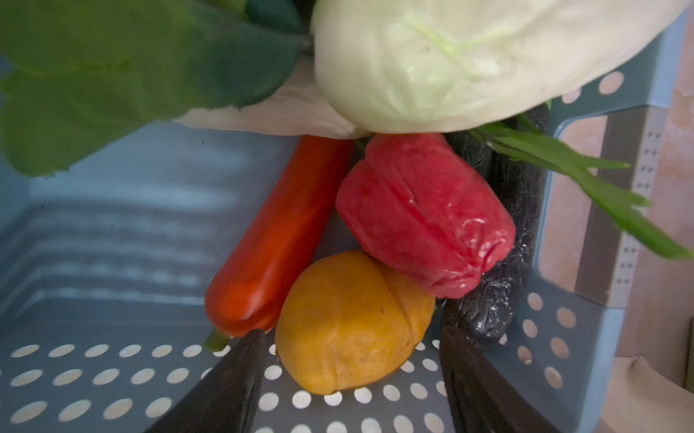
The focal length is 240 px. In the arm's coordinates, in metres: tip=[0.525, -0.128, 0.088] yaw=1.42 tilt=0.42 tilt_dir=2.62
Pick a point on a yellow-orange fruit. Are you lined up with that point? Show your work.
Yellow-orange fruit: pixel (349, 356)
Spot straight below the gripper: (349, 346)
Error right in the picture: about 0.000 m
Error up in the picture: about -0.004 m
Picture right, in the arm's axes = (cos(yaw), sin(yaw)) = (cos(1.42), sin(1.42)) = (0.150, 0.989)
Picture up, in the arm's axes = (-sin(yaw), cos(yaw)) = (-0.989, 0.150)
Move = error right * picture right + error up * picture up = 0.000 * (0.150, 0.989) + (-0.004) * (-0.989, 0.150) = (0.004, -0.001) m
Goal = tip + move = (0.525, -0.128) + (0.004, -0.001) = (0.529, -0.129) m
Length of the move = sqrt(0.004^2 + (-0.001)^2) = 0.004 m
Lined up (within 0.02 m)? 0.004 < 0.02, so yes
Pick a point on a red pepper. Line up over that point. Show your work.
Red pepper: pixel (420, 214)
Spot straight below the gripper: (349, 346)
Error right in the picture: about 0.027 m
Error up in the picture: about 0.048 m
Picture right, in the arm's axes = (cos(yaw), sin(yaw)) = (cos(1.42), sin(1.42)) = (0.150, 0.989)
Picture up, in the arm's axes = (-sin(yaw), cos(yaw)) = (-0.989, 0.150)
Move = error right * picture right + error up * picture up = 0.027 * (0.150, 0.989) + 0.048 * (-0.989, 0.150) = (-0.043, 0.034) m
Goal = tip + move = (0.525, -0.128) + (-0.043, 0.034) = (0.482, -0.094) m
Length of the move = sqrt((-0.043)^2 + 0.034^2) = 0.055 m
Lined up already (within 0.02 m)? 0.055 >= 0.02, so no
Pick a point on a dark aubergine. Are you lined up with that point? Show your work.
Dark aubergine: pixel (499, 300)
Spot straight below the gripper: (349, 346)
Error right in the picture: about 0.084 m
Error up in the picture: about 0.002 m
Picture right, in the arm's axes = (cos(yaw), sin(yaw)) = (cos(1.42), sin(1.42)) = (0.150, 0.989)
Picture up, in the arm's axes = (-sin(yaw), cos(yaw)) = (-0.989, 0.150)
Move = error right * picture right + error up * picture up = 0.084 * (0.150, 0.989) + 0.002 * (-0.989, 0.150) = (0.011, 0.083) m
Goal = tip + move = (0.525, -0.128) + (0.011, 0.083) = (0.536, -0.045) m
Length of the move = sqrt(0.011^2 + 0.083^2) = 0.084 m
Lined up (within 0.02 m)? 0.084 >= 0.02, so no
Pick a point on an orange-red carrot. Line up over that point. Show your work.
Orange-red carrot: pixel (274, 240)
Spot straight below the gripper: (349, 346)
Error right in the picture: about -0.032 m
Error up in the picture: about 0.033 m
Picture right, in the arm's axes = (cos(yaw), sin(yaw)) = (cos(1.42), sin(1.42)) = (0.150, 0.989)
Picture up, in the arm's axes = (-sin(yaw), cos(yaw)) = (-0.989, 0.150)
Move = error right * picture right + error up * picture up = -0.032 * (0.150, 0.989) + 0.033 * (-0.989, 0.150) = (-0.037, -0.027) m
Goal = tip + move = (0.525, -0.128) + (-0.037, -0.027) = (0.488, -0.155) m
Length of the move = sqrt((-0.037)^2 + (-0.027)^2) = 0.046 m
Lined up already (within 0.02 m)? 0.046 >= 0.02, so no
